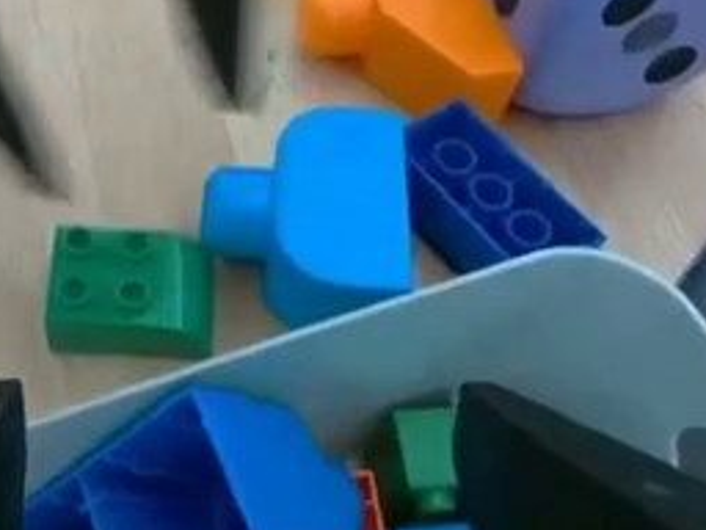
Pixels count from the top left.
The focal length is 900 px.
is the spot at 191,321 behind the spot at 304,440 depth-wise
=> Yes
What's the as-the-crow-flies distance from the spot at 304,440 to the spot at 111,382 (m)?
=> Roughly 0.080 m
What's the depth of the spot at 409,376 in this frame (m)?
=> Roughly 0.213 m
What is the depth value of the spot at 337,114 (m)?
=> Roughly 0.269 m
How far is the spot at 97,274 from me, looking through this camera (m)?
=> Roughly 0.240 m
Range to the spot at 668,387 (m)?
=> Roughly 0.207 m
